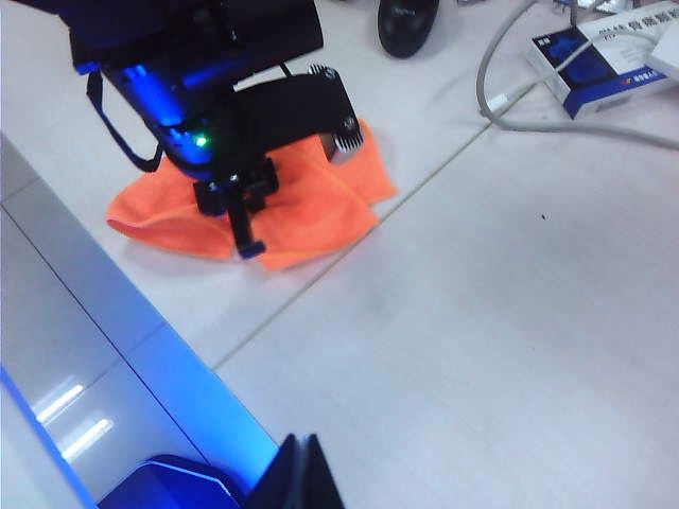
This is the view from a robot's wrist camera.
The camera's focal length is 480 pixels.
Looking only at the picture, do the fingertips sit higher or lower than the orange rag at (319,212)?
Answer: lower
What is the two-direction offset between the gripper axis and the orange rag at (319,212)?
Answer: 0.019m to the left, 0.103m down
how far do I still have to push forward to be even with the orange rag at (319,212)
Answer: ~0.304m
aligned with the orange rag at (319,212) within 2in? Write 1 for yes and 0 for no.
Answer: 0
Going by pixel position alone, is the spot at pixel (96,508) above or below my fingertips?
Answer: below
